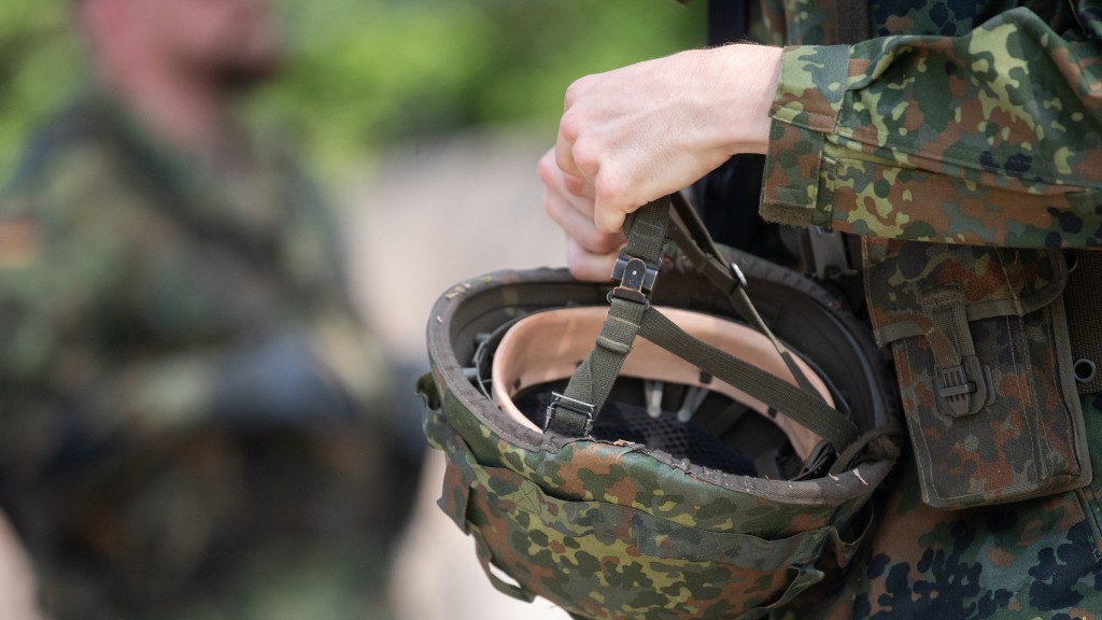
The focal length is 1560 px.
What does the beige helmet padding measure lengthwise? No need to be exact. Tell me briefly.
23 centimeters, roughly.
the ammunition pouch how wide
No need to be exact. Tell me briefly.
About 10 centimeters, judging by the image.
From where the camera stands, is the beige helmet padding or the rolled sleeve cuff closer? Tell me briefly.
The closer one is the rolled sleeve cuff.
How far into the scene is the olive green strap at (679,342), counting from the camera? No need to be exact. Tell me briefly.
97 centimeters from the camera.
